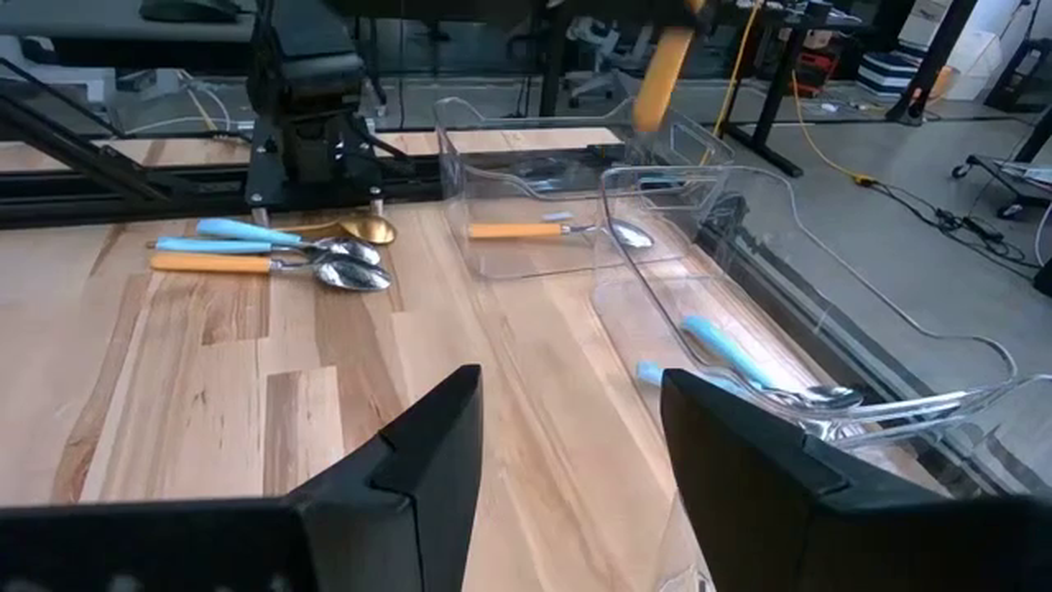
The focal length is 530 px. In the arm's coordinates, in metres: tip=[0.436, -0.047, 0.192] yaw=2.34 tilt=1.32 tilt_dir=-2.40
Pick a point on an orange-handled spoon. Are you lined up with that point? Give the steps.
Orange-handled spoon: pixel (543, 231)
Where the gripper would land if it went straight down: below the image
Gap right in the image ≈ 0.013 m
Gap up in the image ≈ 0.383 m
Image right, in the arm's axes = (cos(yaw), sin(yaw)) = (cos(2.34), sin(2.34)) = (-0.696, 0.718)
Image up, in the arm's axes = (-sin(yaw), cos(yaw)) = (-0.718, -0.696)
Move = gap right · image right + gap up · image up = 0.013 · (-0.696, 0.718) + 0.383 · (-0.718, -0.696) = (-0.284, -0.257) m
Goal = tip + move = (0.436, -0.047) + (-0.284, -0.257) = (0.152, -0.304) m
Length of the move = √((-0.284)² + (-0.257)²) = 0.383 m
Lined up (within 0.02 m)? 0.383 ≥ 0.02, so no
